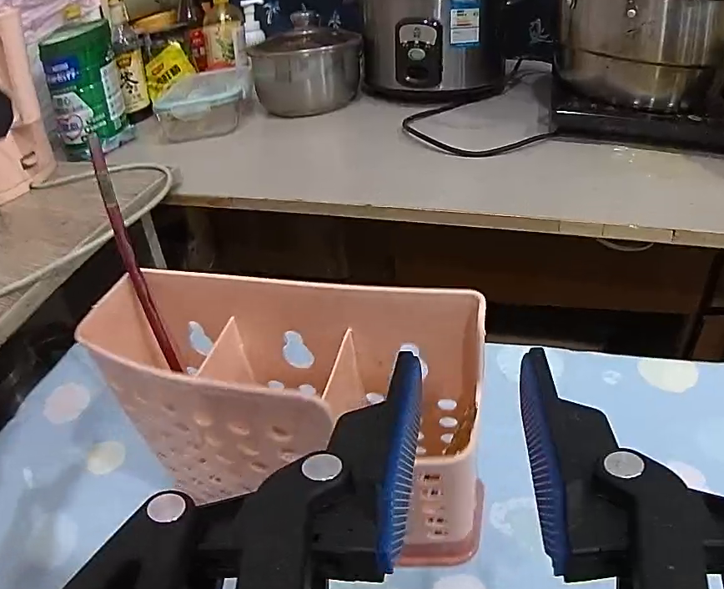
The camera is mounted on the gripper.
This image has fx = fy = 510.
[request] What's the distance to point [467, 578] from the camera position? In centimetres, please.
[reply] 24.8
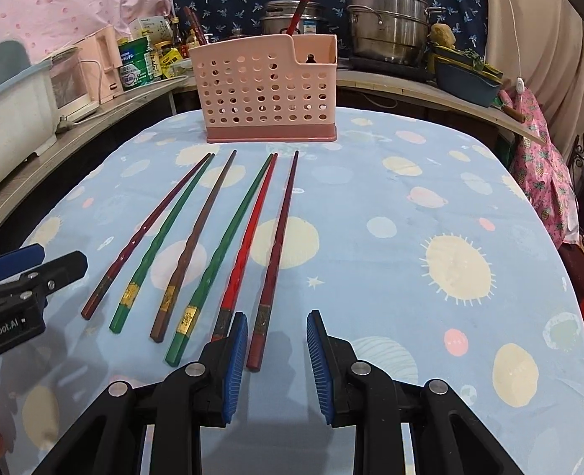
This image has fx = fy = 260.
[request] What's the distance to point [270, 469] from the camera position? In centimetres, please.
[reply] 8.7
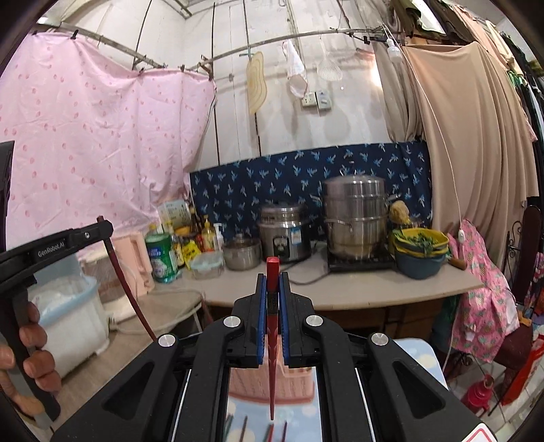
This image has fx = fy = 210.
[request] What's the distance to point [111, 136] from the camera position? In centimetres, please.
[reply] 65.2
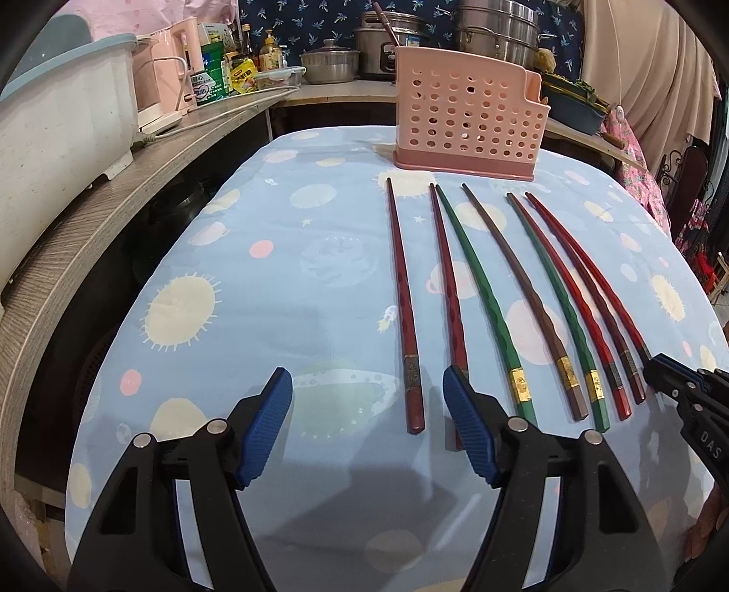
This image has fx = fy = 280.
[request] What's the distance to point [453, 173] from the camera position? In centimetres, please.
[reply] 28.9
